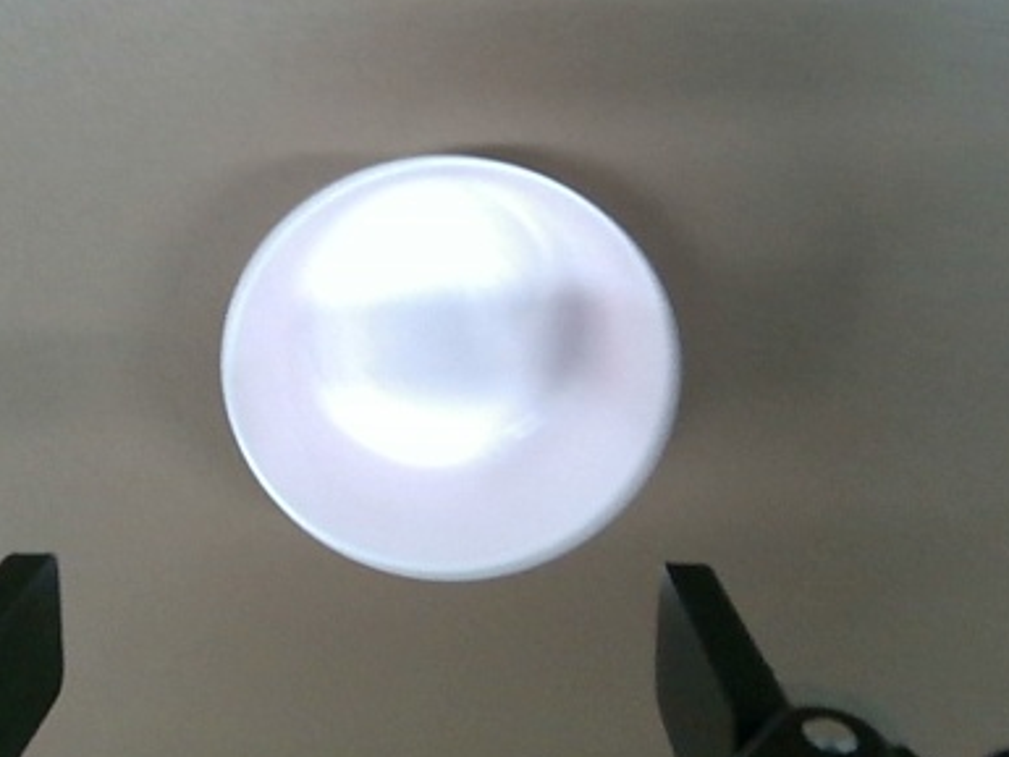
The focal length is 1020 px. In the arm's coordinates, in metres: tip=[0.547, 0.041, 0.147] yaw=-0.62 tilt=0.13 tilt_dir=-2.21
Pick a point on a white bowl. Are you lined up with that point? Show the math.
White bowl: pixel (449, 362)
Where the gripper would land: (391, 342)
Error right in the image: about 0.017 m
Error up in the image: about -0.007 m
Image right, in the arm's axes = (cos(yaw), sin(yaw)) = (cos(-0.62), sin(-0.62)) = (0.814, -0.581)
Image up, in the arm's axes = (-sin(yaw), cos(yaw)) = (0.581, 0.814)
Move = error right * image right + error up * image up = 0.017 * (0.814, -0.581) + (-0.007) * (0.581, 0.814) = (0.010, -0.016) m
Target = tip + move = (0.547, 0.041) + (0.010, -0.016) = (0.557, 0.025) m
Distance to move = sqrt(0.010^2 + (-0.016)^2) = 0.019 m
Lined up (within 0.02 m)? 0.019 < 0.02, so yes
